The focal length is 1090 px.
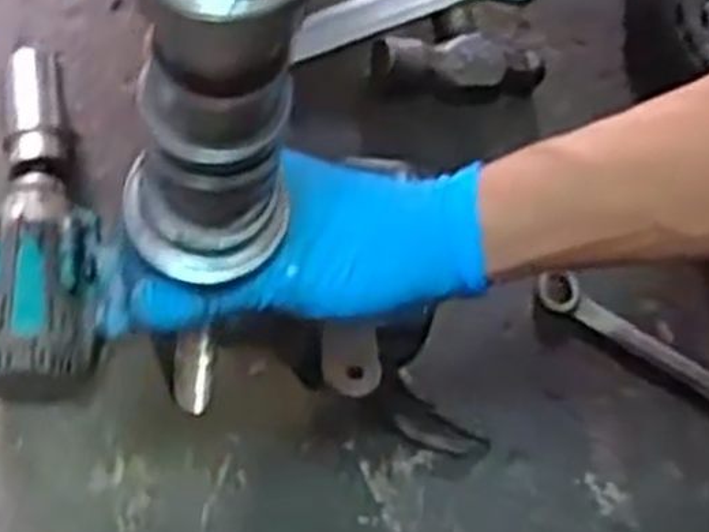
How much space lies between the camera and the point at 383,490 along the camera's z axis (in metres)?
0.636

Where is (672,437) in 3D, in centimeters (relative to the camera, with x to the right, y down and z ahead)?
(17.3, 9.4, 68.5)

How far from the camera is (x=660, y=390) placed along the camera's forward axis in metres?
0.692

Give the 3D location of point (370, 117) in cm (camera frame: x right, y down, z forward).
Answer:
(0.9, -9.7, 72.3)

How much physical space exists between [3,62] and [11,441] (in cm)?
25.1

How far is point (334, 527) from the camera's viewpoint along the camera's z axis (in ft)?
2.036

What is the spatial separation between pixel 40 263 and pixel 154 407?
0.106 meters

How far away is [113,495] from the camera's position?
59.4 centimetres

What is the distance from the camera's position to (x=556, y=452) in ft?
2.195

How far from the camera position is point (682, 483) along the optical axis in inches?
26.73

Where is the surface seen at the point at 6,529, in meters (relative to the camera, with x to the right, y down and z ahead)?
(-0.185, 0.142, 0.572)

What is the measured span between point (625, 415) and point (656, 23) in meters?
0.252

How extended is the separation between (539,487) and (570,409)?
4.9 cm

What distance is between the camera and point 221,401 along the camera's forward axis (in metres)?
0.624

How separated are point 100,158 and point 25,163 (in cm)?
7.1

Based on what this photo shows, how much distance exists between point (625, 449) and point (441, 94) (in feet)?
0.788

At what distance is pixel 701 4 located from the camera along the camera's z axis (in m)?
0.747

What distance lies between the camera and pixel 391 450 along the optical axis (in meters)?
0.645
